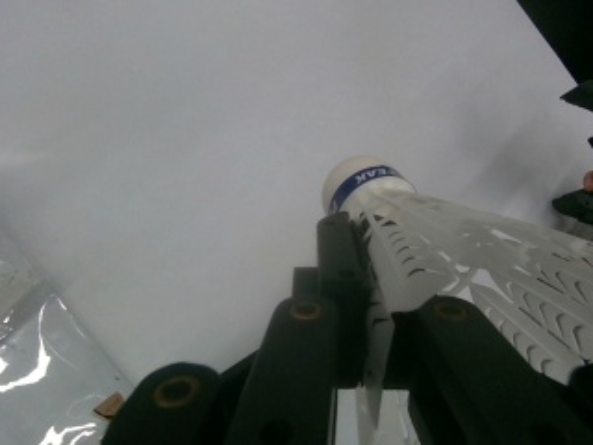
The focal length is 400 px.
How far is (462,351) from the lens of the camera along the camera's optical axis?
0.200ft

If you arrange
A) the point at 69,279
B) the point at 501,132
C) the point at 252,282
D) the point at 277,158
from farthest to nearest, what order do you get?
the point at 501,132, the point at 277,158, the point at 252,282, the point at 69,279

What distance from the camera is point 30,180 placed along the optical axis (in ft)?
0.855

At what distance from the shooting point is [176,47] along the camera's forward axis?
1.029 ft

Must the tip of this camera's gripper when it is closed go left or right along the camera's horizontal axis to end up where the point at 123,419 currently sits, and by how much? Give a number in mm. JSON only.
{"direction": "left", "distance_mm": 38}

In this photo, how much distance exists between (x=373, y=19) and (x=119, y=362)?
36.7 centimetres

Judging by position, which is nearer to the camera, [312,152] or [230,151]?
[230,151]

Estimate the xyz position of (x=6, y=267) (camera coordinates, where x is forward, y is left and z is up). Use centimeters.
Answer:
(24.1, 16.9, -2.7)

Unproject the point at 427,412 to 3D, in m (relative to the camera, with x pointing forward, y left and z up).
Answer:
(0.065, -0.022, -0.031)

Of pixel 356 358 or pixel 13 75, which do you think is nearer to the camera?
pixel 356 358

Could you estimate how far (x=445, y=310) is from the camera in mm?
72

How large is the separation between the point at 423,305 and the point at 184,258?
23.1cm

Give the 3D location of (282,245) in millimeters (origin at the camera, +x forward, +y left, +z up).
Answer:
(309, 10, -18)

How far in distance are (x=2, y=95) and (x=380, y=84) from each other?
0.294 m

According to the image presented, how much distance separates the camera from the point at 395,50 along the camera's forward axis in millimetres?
391

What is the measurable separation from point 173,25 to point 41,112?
11.7cm

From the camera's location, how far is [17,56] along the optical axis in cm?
27.3

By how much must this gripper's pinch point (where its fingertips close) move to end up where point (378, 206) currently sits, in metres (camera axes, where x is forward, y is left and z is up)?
(0.018, -0.012, 0.013)

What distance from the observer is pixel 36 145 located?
26.6 centimetres

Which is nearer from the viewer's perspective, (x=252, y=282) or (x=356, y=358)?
(x=356, y=358)

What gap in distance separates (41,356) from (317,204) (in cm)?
20.9

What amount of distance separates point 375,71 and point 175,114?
19.1cm

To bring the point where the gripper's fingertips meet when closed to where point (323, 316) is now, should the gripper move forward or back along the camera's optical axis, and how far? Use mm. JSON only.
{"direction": "back", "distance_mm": 41}

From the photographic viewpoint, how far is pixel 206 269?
286mm

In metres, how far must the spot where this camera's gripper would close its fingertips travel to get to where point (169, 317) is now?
0.195

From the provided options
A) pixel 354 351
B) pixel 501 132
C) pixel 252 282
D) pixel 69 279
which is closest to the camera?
pixel 354 351

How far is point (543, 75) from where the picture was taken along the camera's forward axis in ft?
1.510
